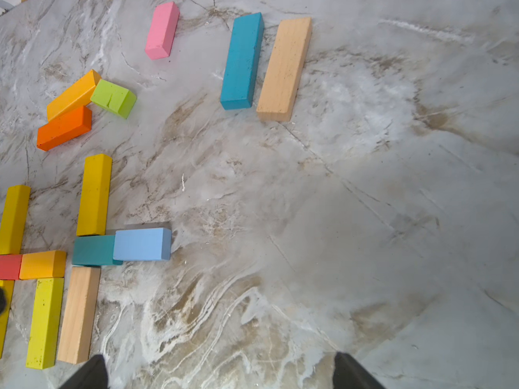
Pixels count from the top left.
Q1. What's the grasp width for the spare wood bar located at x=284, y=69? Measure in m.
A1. 0.032 m

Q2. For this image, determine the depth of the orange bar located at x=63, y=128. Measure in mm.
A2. 350 mm

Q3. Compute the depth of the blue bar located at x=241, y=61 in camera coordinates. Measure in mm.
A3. 259 mm

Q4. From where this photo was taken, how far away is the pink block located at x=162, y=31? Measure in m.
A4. 0.312 m

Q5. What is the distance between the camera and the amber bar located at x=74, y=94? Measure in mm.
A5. 355 mm

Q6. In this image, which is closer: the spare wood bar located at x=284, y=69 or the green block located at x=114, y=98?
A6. the spare wood bar

